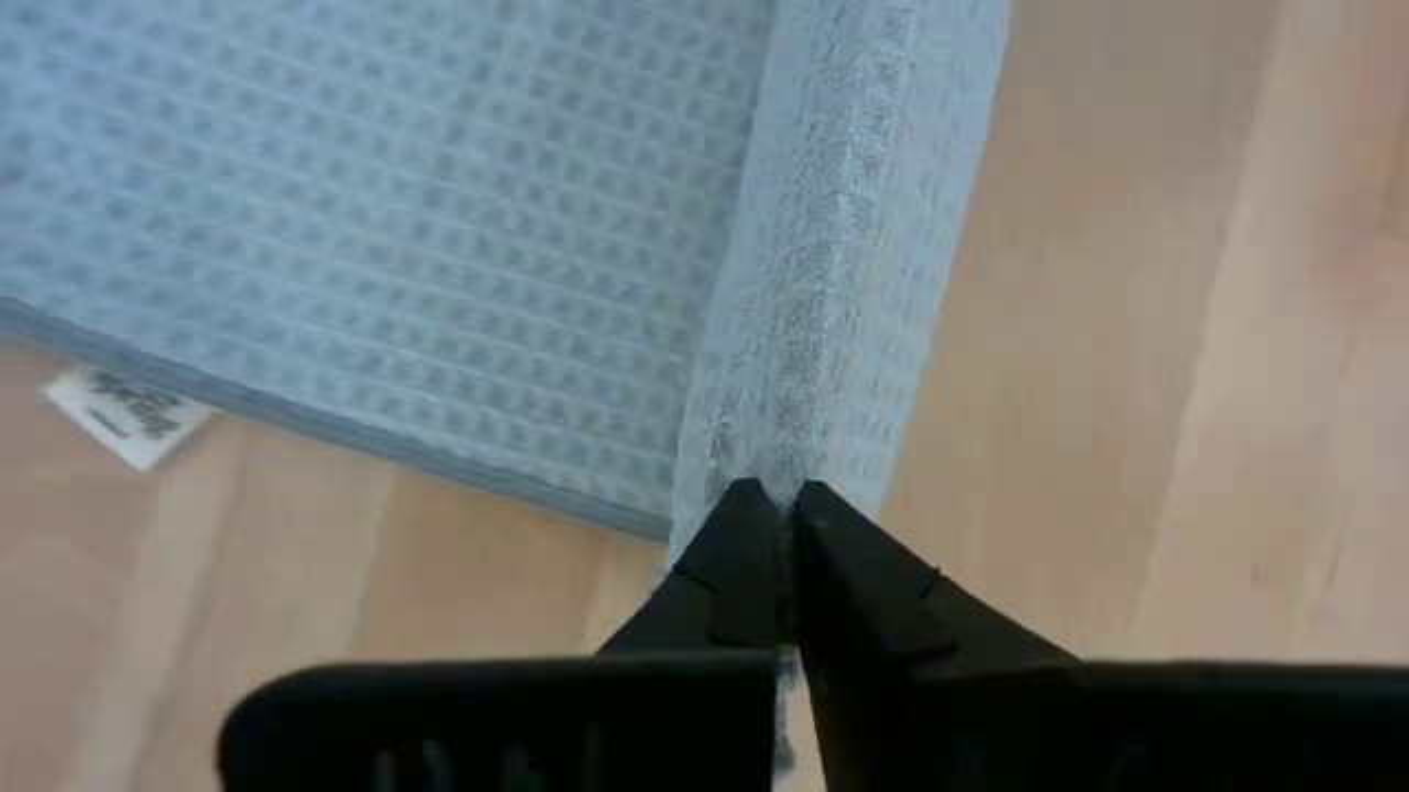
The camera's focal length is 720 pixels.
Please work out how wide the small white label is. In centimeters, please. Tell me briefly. Around 1.4 cm, I'd say.
